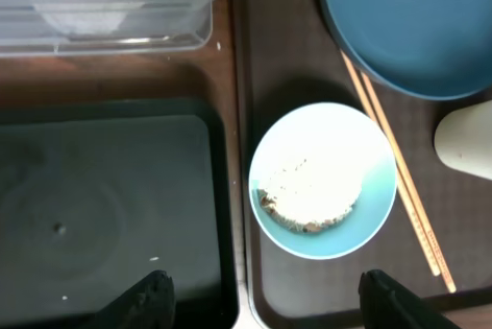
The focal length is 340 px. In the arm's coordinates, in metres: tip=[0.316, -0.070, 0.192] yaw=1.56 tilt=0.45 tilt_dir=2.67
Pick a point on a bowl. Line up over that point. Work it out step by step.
Bowl: at (325, 126)
Going straight down, the gripper lands at: (212, 194)
Offset right in the picture ≈ 0.090 m
Offset up in the picture ≈ 0.058 m
Picture right, in the arm's axes = (cos(yaw), sin(yaw)) = (cos(1.56), sin(1.56)) = (0.011, 1.000)
Picture up, in the arm's axes = (-sin(yaw), cos(yaw)) = (-1.000, 0.011)
Move = offset right × picture right + offset up × picture up = 0.090 × (0.011, 1.000) + 0.058 × (-1.000, 0.011) = (-0.057, 0.091) m
Goal = tip + move = (0.316, -0.070) + (-0.057, 0.091) = (0.259, 0.021) m
Distance to move = √((-0.057)² + 0.091²) = 0.107 m
Lined up already (within 0.02 m)? 0.107 ≥ 0.02, so no
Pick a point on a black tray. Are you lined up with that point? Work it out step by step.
Black tray: at (79, 189)
Going straight down, the gripper lands at: (212, 194)
Offset right in the picture ≈ -0.105 m
Offset up in the picture ≈ 0.005 m
Picture right, in the arm's axes = (cos(yaw), sin(yaw)) = (cos(1.56), sin(1.56)) = (0.011, 1.000)
Picture up, in the arm's axes = (-sin(yaw), cos(yaw)) = (-1.000, 0.011)
Move = offset right × picture right + offset up × picture up = -0.105 × (0.011, 1.000) + 0.005 × (-1.000, 0.011) = (-0.006, -0.105) m
Goal = tip + move = (0.316, -0.070) + (-0.006, -0.105) = (0.310, -0.175) m
Distance to move = √((-0.006)² + (-0.105)²) = 0.105 m
Lined up (within 0.02 m)? 0.105 ≥ 0.02, so no
